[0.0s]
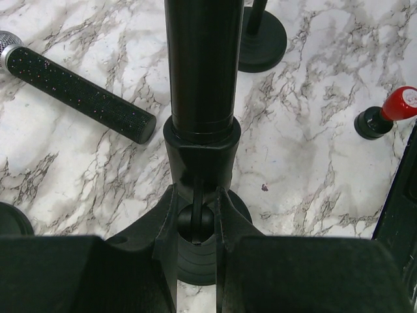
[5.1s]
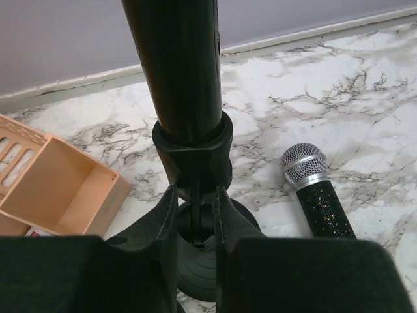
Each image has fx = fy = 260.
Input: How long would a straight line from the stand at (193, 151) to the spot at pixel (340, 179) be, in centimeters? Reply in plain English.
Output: The real-world distance between the stand at (193, 151) and the spot at pixel (340, 179) is approximately 25.4 cm.
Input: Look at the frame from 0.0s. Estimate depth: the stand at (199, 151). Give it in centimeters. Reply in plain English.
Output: The stand at (199, 151) has a depth from the camera of 12.9 cm.
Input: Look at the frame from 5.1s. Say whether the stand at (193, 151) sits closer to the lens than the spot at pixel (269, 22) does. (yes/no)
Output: Yes
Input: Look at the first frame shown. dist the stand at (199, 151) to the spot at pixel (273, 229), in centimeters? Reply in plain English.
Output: The straight-line distance between the stand at (199, 151) and the spot at pixel (273, 229) is 20.7 cm.
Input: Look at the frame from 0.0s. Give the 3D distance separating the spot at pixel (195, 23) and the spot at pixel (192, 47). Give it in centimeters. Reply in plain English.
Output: From the spot at pixel (195, 23) to the spot at pixel (192, 47) it is 0.9 cm.
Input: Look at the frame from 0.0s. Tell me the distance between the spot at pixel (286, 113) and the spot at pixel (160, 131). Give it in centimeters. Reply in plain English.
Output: As the crow flies, the spot at pixel (286, 113) to the spot at pixel (160, 131) is 17.2 cm.
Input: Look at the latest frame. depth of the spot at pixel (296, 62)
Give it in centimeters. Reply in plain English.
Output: The spot at pixel (296, 62) sits 38.7 cm from the camera.
